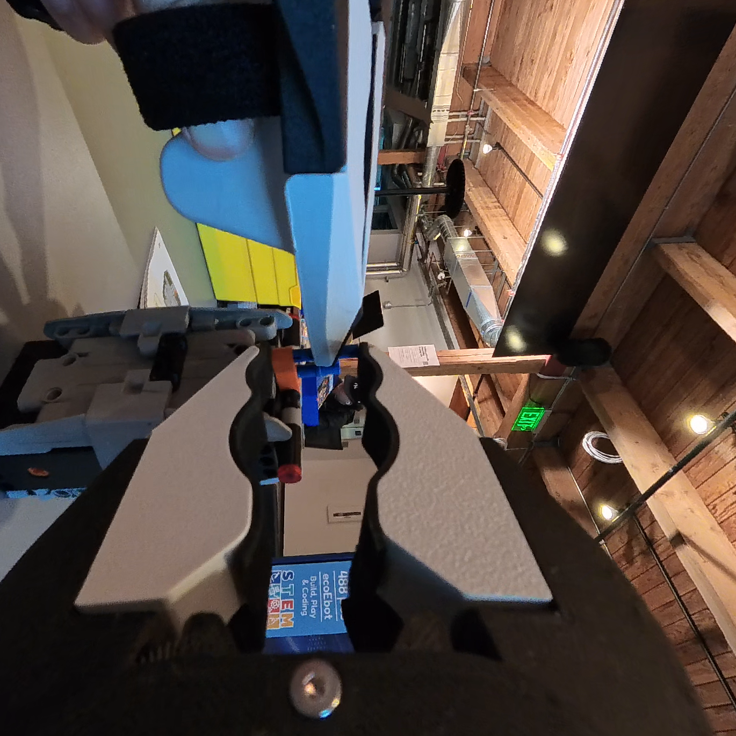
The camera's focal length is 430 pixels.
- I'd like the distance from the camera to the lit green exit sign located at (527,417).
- 457.0 centimeters
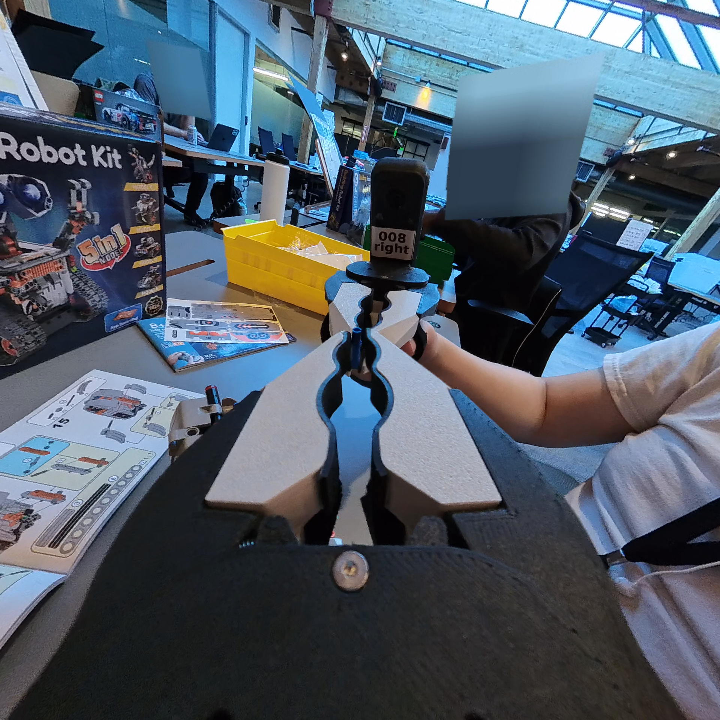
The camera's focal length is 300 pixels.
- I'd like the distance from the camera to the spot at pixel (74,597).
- 18.6 centimeters
